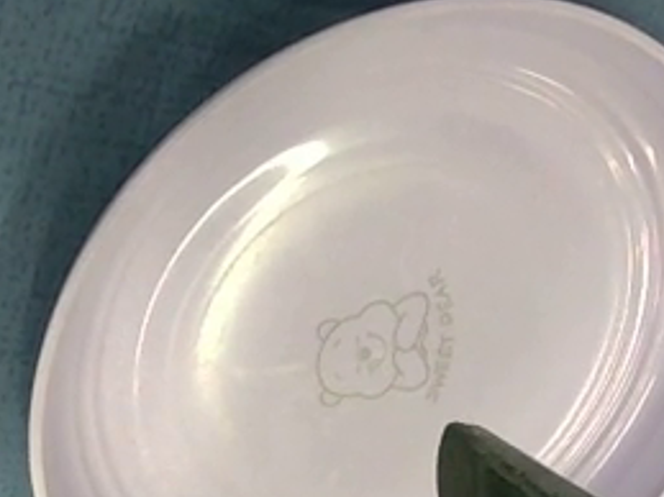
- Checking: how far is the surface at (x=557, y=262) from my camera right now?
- 11.3 inches
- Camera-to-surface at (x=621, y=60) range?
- 9.7 inches
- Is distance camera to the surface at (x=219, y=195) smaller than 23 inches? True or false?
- true
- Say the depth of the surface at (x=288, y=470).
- 11.0 inches
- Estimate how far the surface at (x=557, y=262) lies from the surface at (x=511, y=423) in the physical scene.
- 2.1 inches
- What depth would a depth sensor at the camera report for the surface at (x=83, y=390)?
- 9.0 inches
